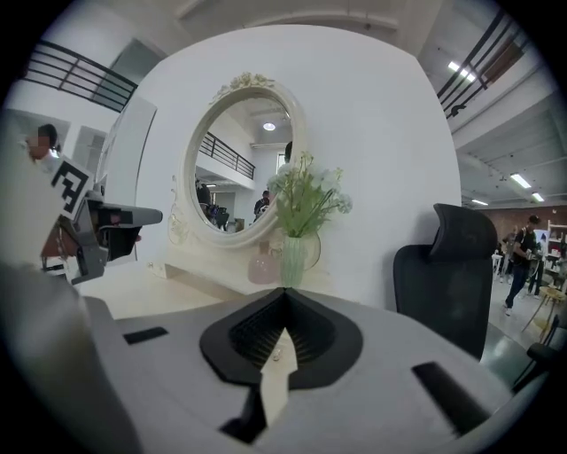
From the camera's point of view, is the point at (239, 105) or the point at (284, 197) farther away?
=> The point at (239, 105).
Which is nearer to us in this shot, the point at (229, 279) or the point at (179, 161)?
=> The point at (229, 279).
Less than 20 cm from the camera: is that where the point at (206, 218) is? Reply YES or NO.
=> NO.
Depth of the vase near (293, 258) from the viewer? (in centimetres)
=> 27.8 cm.
